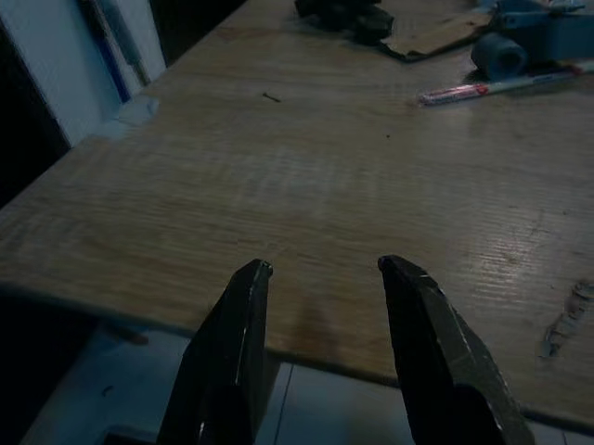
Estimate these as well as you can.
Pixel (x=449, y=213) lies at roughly 188 mm from the camera.
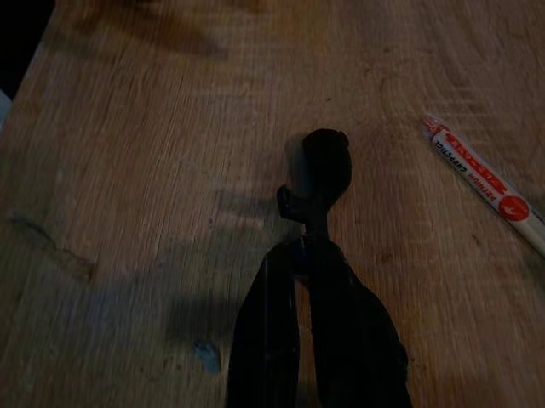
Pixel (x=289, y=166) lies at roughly 179 mm from the camera.
